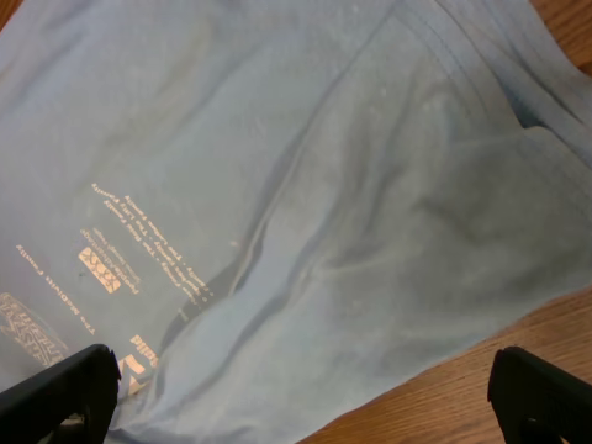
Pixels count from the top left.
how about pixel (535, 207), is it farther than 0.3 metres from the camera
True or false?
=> False
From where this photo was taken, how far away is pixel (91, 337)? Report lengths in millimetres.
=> 354 millimetres
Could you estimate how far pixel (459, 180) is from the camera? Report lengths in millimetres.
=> 202 millimetres
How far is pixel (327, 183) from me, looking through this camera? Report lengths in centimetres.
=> 23.0 centimetres
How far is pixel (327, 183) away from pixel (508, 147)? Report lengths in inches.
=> 3.7 inches
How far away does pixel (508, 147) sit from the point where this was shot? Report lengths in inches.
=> 7.5 inches
